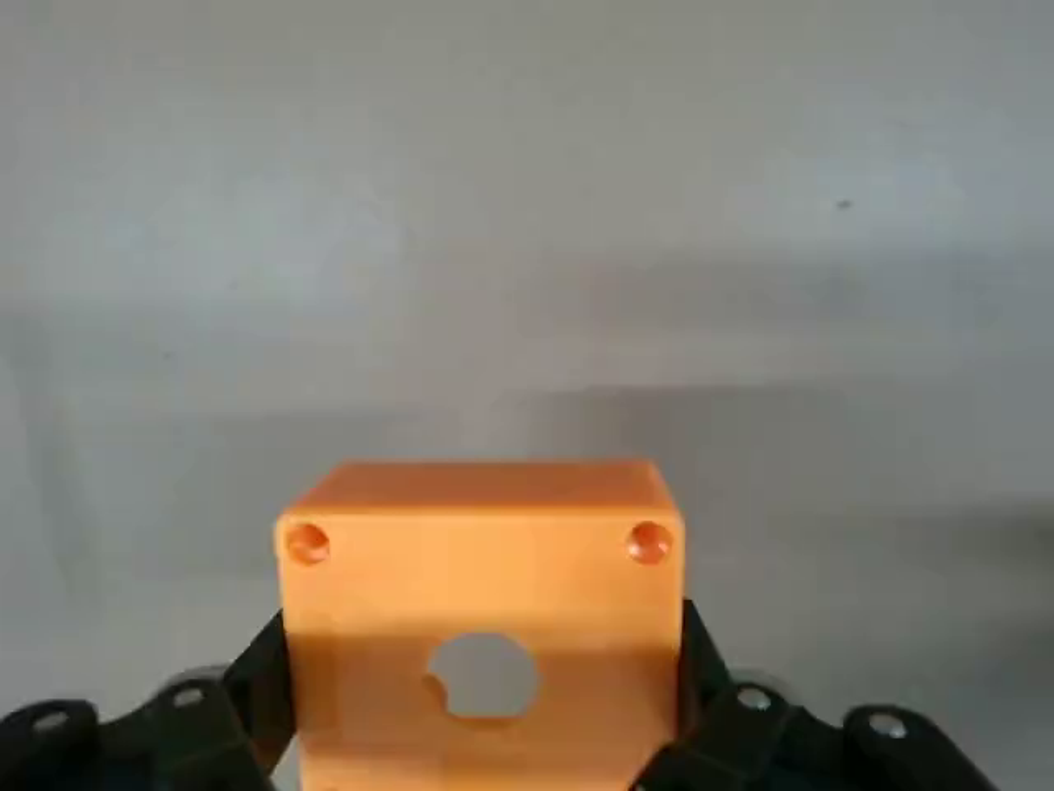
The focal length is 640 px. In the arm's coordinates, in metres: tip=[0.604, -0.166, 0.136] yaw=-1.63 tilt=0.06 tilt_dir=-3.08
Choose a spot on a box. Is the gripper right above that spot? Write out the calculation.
Box: pixel (481, 594)
Where the gripper would land: (514, 459)
Offset right in the image ≈ 0.000 m
Offset up in the image ≈ 0.022 m (as if seen from straight overhead; perspective puts the point's pixel below the landing spot)
Image right, in the arm's axes = (cos(yaw), sin(yaw)) = (cos(-1.63), sin(-1.63)) = (-0.059, -0.998)
Image up, in the arm's axes = (-sin(yaw), cos(yaw)) = (0.998, -0.059)
Move = offset right * image right + offset up * image up = 0.000 * (-0.059, -0.998) + 0.022 * (0.998, -0.059) = (0.022, -0.001) m
New position = tip + move = (0.604, -0.166) + (0.022, -0.001) = (0.626, -0.167) m
Length of the move = sqrt(0.022^2 + (-0.001)^2) = 0.022 m
Lined up (within 0.02 m)? 0.022 >= 0.02, so no
